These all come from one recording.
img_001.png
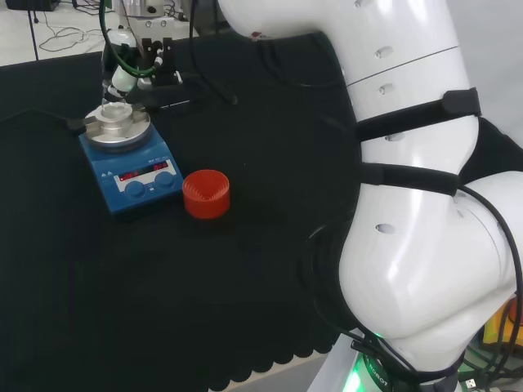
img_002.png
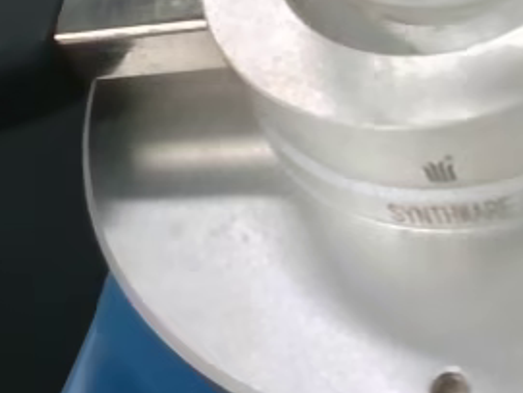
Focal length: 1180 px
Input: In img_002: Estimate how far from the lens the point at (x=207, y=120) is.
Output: 208 mm or so.
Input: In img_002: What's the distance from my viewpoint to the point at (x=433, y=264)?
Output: About 179 mm from the camera.
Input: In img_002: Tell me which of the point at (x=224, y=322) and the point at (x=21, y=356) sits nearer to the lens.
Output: The point at (x=224, y=322) is the nearer one.
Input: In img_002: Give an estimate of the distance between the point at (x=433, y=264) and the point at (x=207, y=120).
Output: About 52 mm.
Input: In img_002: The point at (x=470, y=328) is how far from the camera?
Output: Approximately 172 mm.
